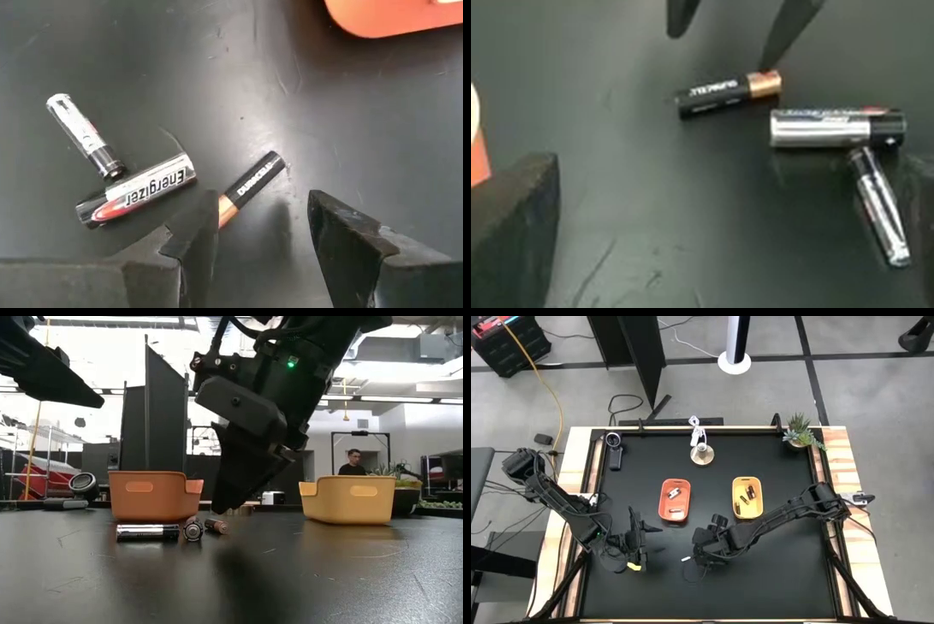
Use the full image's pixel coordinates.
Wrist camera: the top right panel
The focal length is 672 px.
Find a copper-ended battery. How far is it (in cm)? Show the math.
Position in the image: (728, 91)
Endpoints: (679, 105), (781, 80)
Apparent span = sqrt((781 - 679)^2 + (105 - 80)^2) = 105 px
True span: about 4.4 cm
Distance = focal length * true span / apparent span = 672 * 4.4 / 105 = 28.2 cm
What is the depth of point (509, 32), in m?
0.327
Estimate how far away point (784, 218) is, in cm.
24.7
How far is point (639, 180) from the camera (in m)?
0.262
